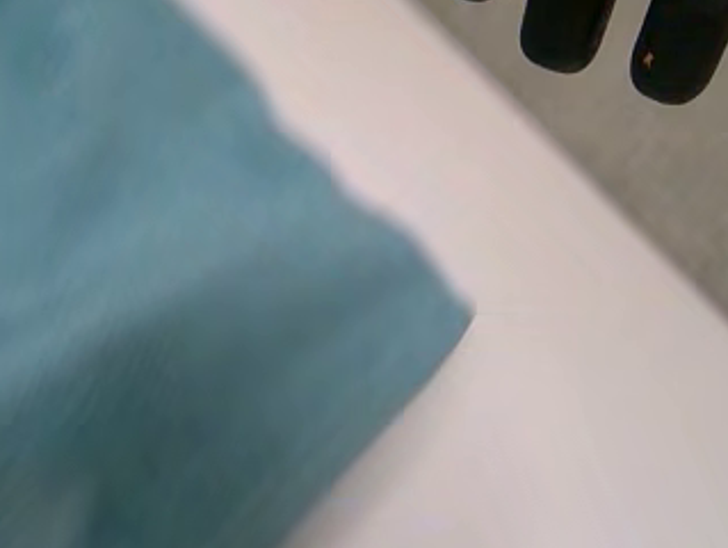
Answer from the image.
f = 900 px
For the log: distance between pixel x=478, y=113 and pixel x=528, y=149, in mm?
Roughly 46 millimetres in a straight line.
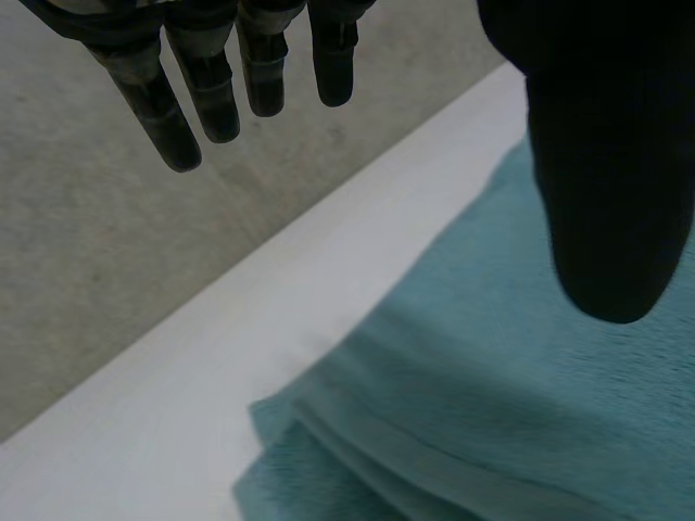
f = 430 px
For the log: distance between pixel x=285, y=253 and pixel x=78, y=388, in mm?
Roughly 325 millimetres in a straight line.
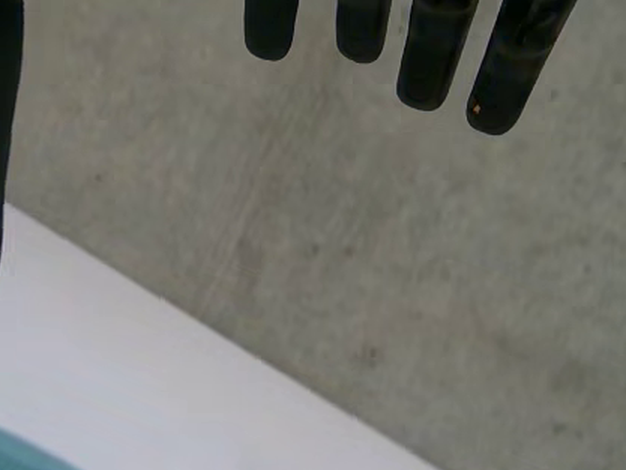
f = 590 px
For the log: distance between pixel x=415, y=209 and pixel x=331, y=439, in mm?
Roughly 260 millimetres in a straight line.
